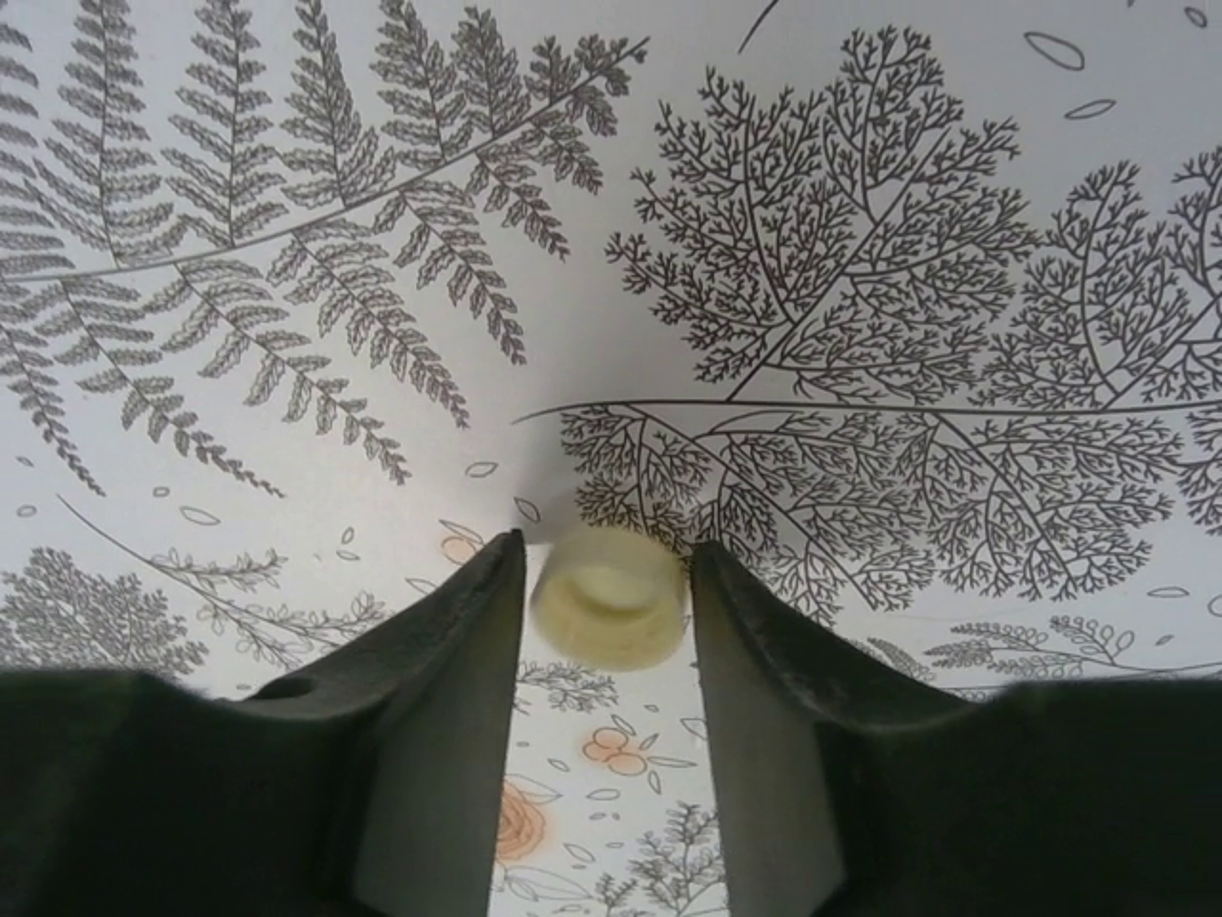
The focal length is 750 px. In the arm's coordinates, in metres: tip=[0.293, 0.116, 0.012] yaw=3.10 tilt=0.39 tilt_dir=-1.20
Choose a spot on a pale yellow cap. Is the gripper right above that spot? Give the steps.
Pale yellow cap: pixel (608, 597)
Going straight down, the gripper lands at: (605, 552)
Gap right in the image ≈ 0.001 m
Gap up in the image ≈ -0.007 m
Image right, in the arm's axes = (cos(yaw), sin(yaw)) = (cos(3.10), sin(3.10)) = (-0.999, 0.042)
Image up, in the arm's axes = (-sin(yaw), cos(yaw)) = (-0.042, -0.999)
Move = gap right · image right + gap up · image up = 0.001 · (-0.999, 0.042) + (-0.007) · (-0.042, -0.999) = (-0.001, 0.007) m
Goal = tip + move = (0.293, 0.116) + (-0.001, 0.007) = (0.292, 0.123) m
Length of the move = √((-0.001)² + 0.007²) = 0.007 m
Lined up (within 0.02 m)? 0.007 < 0.02, so yes
